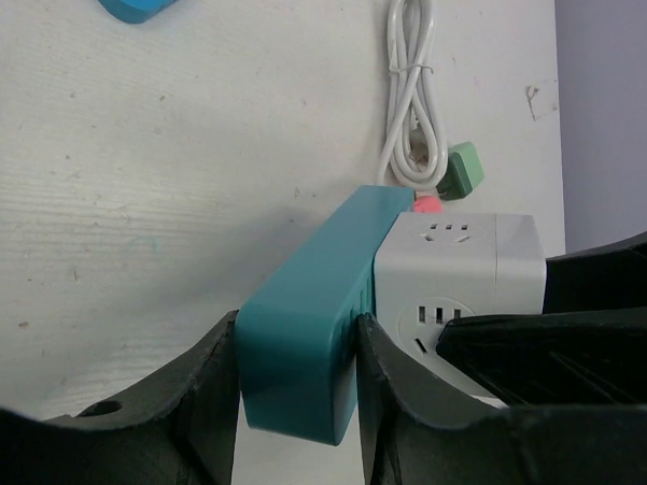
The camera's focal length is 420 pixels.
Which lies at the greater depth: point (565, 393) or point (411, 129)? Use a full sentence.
Given point (565, 393) and point (411, 129), the farther one from the lens is point (411, 129).

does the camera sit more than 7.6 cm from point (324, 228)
Yes.

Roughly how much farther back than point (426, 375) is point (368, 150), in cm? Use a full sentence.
Compared with point (426, 375), point (368, 150) is farther from the lens by 24.4 cm.

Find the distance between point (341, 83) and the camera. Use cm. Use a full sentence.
Seen from the camera, point (341, 83) lies at a depth of 31.9 cm.

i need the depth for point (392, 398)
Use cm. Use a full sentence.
The distance between the lens and point (392, 398) is 7.6 cm.

